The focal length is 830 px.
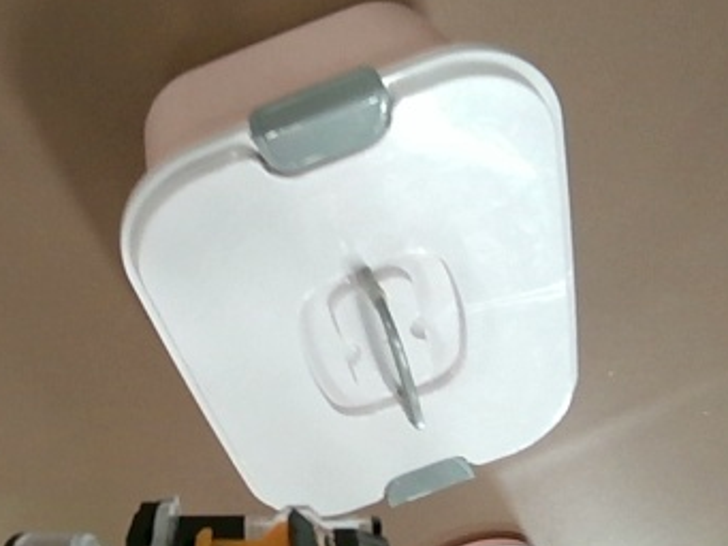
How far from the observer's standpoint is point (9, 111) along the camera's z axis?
19.59 inches

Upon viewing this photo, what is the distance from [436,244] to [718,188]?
360 millimetres

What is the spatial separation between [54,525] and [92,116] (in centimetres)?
43.2

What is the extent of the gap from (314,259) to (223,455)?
37.5cm

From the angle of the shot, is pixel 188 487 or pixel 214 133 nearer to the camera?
pixel 214 133

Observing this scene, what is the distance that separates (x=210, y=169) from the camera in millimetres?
390

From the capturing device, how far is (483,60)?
1.333 feet

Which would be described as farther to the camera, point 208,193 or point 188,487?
point 188,487

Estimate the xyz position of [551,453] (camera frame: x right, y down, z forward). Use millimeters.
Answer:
(195, 191, 898)

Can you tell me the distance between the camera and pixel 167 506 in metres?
0.140

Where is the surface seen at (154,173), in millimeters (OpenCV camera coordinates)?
(-102, -48, 393)

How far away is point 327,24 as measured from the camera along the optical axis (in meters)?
0.496

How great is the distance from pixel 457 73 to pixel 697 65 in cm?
30.7

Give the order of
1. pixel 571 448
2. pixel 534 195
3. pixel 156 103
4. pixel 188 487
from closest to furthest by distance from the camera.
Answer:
pixel 534 195, pixel 156 103, pixel 188 487, pixel 571 448

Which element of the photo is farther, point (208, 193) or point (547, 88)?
point (547, 88)

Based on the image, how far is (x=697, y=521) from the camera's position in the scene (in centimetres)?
108.7

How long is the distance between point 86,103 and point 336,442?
27.2 centimetres

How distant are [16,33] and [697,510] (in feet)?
3.144

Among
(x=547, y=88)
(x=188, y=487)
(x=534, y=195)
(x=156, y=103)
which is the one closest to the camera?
(x=547, y=88)

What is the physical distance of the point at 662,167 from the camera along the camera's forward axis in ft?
2.250

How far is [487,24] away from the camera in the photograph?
563 mm

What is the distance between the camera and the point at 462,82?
15.81 inches

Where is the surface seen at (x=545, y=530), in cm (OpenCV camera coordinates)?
(21.1, 30.4, 99.7)
